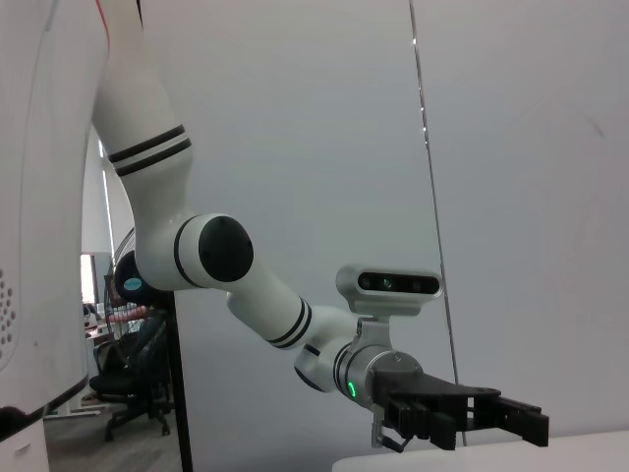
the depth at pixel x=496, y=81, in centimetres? 86.6 centimetres.
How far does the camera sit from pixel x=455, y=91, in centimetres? 87.0 centimetres.
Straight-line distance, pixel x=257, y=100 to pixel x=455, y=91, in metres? 0.291 metres.
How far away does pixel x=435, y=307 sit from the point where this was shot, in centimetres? 87.9 centimetres.
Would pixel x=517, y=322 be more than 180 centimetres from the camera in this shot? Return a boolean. False
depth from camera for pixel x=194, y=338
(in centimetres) 88.9 centimetres.
